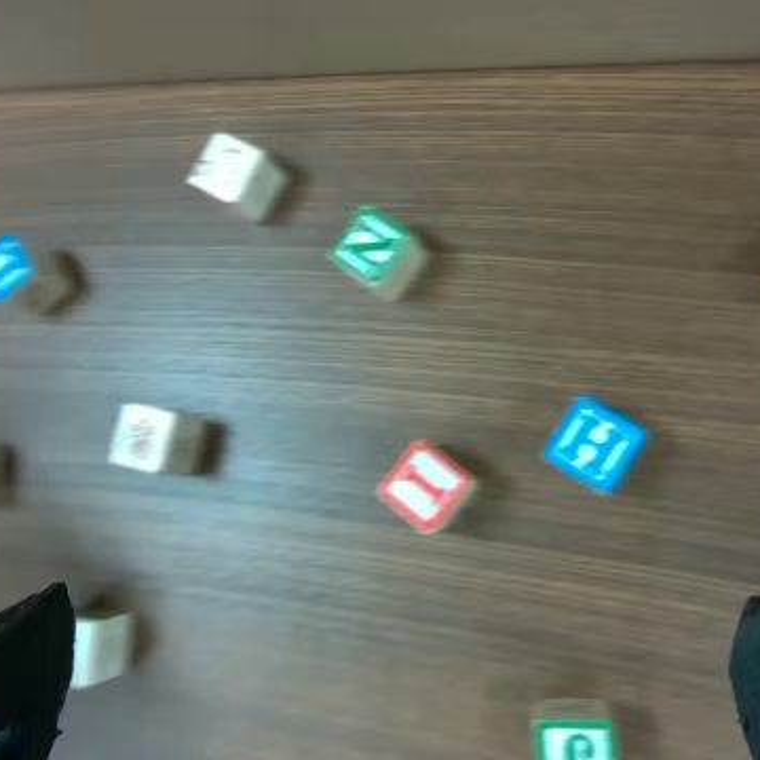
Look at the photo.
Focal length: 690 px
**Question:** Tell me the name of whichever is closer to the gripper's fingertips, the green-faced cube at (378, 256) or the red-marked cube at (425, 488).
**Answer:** the red-marked cube

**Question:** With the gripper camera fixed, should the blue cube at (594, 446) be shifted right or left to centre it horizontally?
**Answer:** left

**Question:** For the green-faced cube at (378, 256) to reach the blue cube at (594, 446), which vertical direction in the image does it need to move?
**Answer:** down

